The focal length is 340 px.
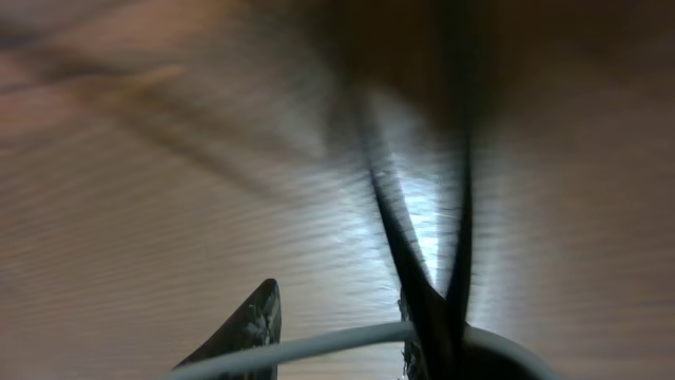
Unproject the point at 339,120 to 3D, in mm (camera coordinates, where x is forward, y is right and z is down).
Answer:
(114, 2, -23)

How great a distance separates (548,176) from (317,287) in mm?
99

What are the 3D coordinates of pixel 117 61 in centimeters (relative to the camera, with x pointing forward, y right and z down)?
(12.0, -7.7, -4.5)

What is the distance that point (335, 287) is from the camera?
149 mm

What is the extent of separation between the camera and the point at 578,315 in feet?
0.43

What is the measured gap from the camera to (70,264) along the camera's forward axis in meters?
0.18

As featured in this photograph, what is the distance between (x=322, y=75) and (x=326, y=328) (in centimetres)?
11.6

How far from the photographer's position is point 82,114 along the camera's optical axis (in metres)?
0.13

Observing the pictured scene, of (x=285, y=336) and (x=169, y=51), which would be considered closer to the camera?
(x=169, y=51)

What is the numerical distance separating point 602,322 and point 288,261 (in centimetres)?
12.6

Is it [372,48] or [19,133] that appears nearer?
[372,48]

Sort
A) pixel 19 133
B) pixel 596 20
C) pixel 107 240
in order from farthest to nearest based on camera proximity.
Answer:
pixel 107 240 → pixel 19 133 → pixel 596 20

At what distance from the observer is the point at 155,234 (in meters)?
0.16

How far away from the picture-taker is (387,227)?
0.426 ft

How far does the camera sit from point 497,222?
12.0 centimetres

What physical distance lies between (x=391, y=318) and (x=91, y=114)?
0.490 ft

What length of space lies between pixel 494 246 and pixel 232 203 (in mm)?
102

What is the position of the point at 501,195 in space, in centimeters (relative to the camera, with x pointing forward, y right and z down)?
(11.5, 5.6, 0.2)

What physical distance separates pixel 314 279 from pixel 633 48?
0.428 feet

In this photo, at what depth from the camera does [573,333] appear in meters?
0.14

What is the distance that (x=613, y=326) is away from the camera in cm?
13.0

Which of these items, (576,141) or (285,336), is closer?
(576,141)

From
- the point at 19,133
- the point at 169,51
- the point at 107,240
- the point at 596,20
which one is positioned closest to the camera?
the point at 596,20
